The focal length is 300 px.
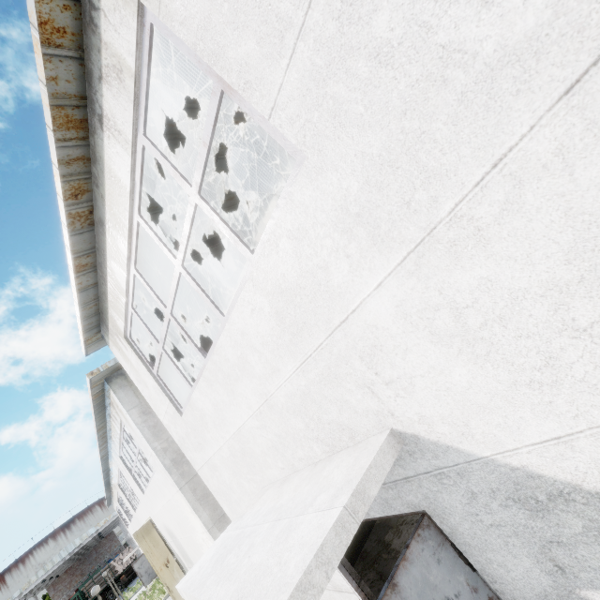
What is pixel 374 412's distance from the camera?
2562 millimetres

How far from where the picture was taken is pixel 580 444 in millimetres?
1662

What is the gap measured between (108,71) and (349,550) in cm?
947

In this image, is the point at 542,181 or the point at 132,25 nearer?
the point at 542,181

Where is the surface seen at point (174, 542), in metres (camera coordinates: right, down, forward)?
(-5.39, 10.43, 12.91)

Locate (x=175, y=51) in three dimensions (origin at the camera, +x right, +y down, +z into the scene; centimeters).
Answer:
(-165, -331, 399)

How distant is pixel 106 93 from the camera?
3.30 metres

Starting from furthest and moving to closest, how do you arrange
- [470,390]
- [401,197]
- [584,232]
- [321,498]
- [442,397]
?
[321,498] > [442,397] > [470,390] > [401,197] > [584,232]

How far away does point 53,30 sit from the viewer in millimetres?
2975

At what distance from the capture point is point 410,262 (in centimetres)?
188

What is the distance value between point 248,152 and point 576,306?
265 inches

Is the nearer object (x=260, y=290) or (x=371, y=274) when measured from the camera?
(x=371, y=274)

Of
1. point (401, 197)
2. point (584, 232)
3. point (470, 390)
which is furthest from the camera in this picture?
point (470, 390)

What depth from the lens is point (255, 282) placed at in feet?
9.55

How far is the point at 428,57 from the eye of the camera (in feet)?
4.75

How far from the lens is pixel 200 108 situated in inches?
194

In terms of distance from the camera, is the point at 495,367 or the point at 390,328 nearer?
the point at 495,367

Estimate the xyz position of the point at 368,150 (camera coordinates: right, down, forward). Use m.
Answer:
(0.41, -0.89, 1.78)

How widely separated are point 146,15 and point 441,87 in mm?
2692

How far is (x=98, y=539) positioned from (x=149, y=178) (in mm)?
75772

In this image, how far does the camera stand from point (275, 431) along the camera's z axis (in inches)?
148

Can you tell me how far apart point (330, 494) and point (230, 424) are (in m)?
2.63

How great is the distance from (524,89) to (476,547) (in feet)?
10.3
